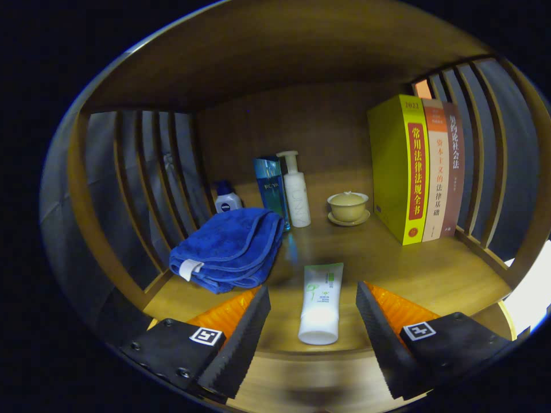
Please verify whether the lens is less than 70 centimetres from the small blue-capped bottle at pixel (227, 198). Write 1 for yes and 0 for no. 1
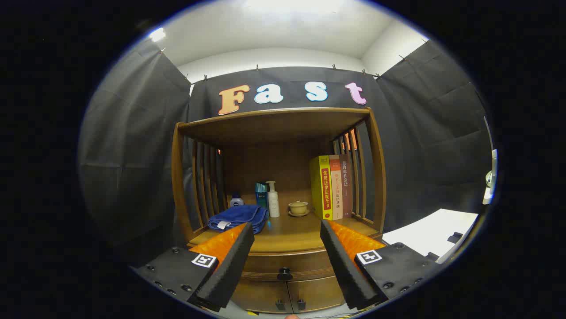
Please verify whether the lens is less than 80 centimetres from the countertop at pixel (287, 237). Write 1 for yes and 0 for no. 1
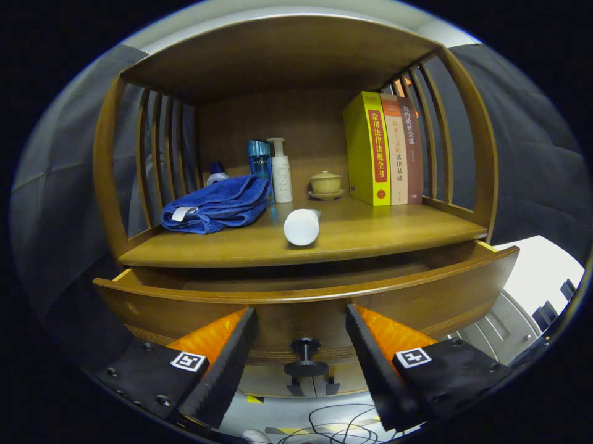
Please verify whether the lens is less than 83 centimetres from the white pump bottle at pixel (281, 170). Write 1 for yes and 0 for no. 1
